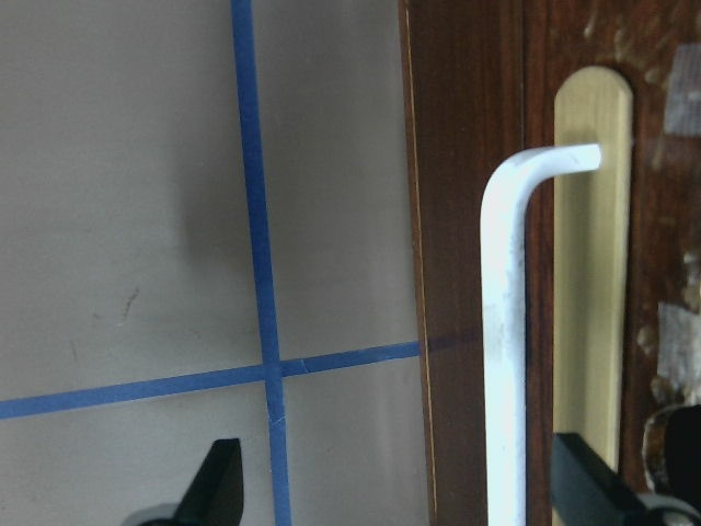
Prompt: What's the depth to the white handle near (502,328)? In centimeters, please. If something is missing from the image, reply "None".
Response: 14.6 cm.

